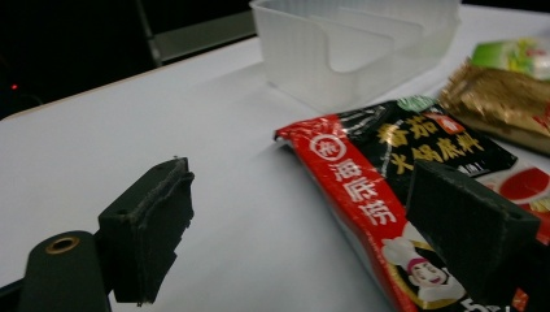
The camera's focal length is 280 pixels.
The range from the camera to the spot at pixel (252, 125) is 289 mm.
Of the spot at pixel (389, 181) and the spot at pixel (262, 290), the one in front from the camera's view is the spot at pixel (262, 290).
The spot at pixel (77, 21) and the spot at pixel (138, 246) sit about 1516 mm from each other.
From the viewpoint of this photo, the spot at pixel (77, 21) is 1194 mm away.
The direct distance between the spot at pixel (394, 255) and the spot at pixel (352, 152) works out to 87 mm.
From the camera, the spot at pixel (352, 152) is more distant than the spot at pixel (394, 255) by 70 mm.
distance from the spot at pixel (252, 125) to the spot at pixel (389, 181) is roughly 151 mm
